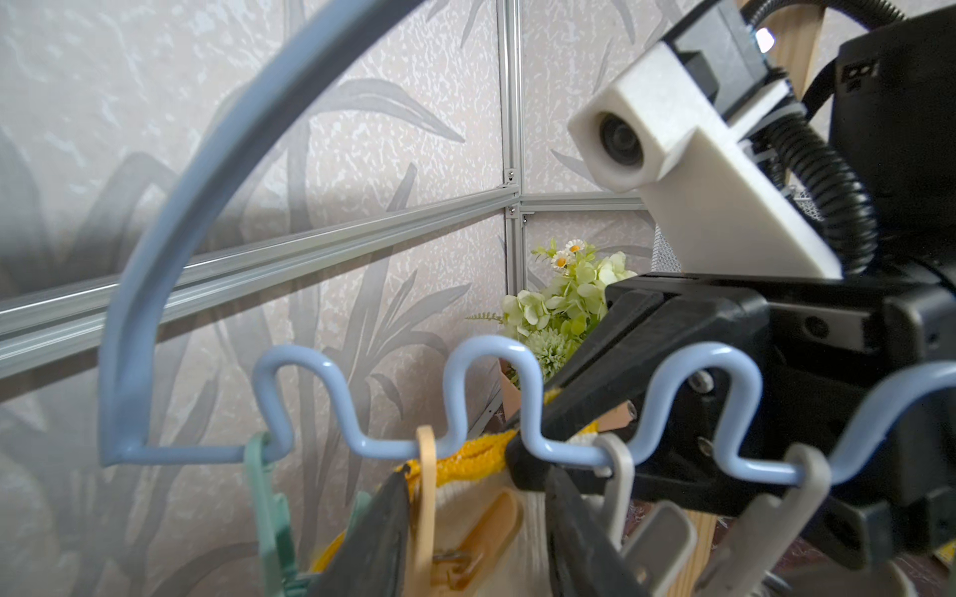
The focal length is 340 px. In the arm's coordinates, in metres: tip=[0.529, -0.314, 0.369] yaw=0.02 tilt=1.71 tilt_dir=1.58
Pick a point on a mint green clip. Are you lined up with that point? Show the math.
Mint green clip: pixel (274, 544)
Where the gripper would land, going straight down: (476, 486)
Offset right in the image ≈ -0.059 m
Offset up in the image ≈ -0.005 m
Image right, in the arm's axes = (cos(yaw), sin(yaw)) = (cos(0.02), sin(0.02)) = (1.000, 0.020)
Image up, in the arm's axes = (-sin(yaw), cos(yaw)) = (-0.020, 1.000)
Move = offset right × image right + offset up × image up = -0.059 × (1.000, 0.020) + (-0.005) × (-0.020, 1.000) = (-0.059, -0.006) m
New position = tip + move = (0.529, -0.314) + (-0.059, -0.006) = (0.470, -0.320) m
Length of the move = √((-0.059)² + (-0.006)²) = 0.059 m
Lined up (within 0.02 m)? 0.059 ≥ 0.02, so no
